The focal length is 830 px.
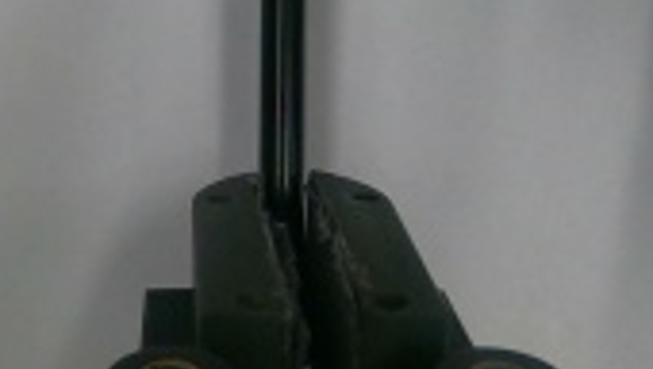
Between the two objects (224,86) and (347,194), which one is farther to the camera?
(224,86)

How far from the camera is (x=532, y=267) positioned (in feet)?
0.403

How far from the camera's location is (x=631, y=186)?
126 mm

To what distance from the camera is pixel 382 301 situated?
7.9cm

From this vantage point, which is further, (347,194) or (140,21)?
(140,21)

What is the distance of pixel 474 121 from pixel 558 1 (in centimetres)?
2.2

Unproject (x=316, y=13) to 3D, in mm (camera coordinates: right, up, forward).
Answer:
(-2, 25, 124)

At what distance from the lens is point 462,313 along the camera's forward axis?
0.121 metres

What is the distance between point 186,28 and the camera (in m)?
0.122

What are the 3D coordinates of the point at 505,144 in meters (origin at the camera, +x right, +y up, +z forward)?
(0.025, 0.006, 0.125)

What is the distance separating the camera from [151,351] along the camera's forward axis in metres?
0.071

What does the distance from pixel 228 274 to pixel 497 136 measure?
57 millimetres

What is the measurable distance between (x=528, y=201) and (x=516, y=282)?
1.2 cm

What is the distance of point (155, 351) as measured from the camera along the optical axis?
2.79 inches

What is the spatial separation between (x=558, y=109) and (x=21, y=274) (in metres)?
0.081

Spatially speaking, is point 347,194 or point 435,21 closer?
point 347,194

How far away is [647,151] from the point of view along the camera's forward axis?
0.127 metres

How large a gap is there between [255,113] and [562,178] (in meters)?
0.045

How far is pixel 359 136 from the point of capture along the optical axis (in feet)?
0.396

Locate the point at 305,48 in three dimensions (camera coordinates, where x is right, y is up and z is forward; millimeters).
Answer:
(-3, 20, 123)
